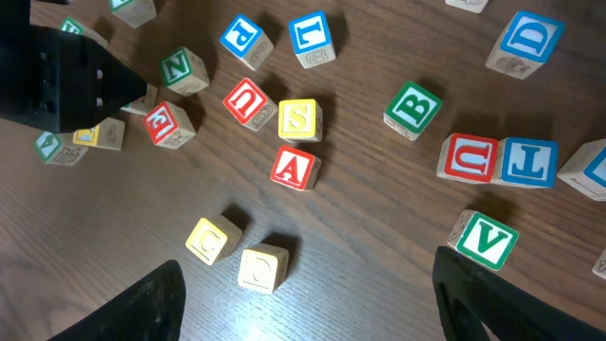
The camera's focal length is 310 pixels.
<question>in my own camera frame should I move up or down so I'm pointing straight at the green-lettered block at column 413, row 108
Answer in a sentence.</question>
<answer>It has to go up to point at the green-lettered block at column 413, row 108.</answer>
<question>In the photo, does the green-lettered block at column 413, row 108 appear to the left of the hand? Answer yes or no.</question>
<answer>no</answer>
<question>How much lateral travel brings the tool tip in line with the yellow block at column 263, row 264, in millimetres? A rough figure will do. Tell me briefly.</question>
<answer>29mm left.</answer>
<question>what's the forward distance to the yellow block at column 263, row 264 from the fingertips along the approach axis
Give it in millimetres. A rough figure will do. Tell me briefly.</question>
<answer>Around 115mm to go.</answer>
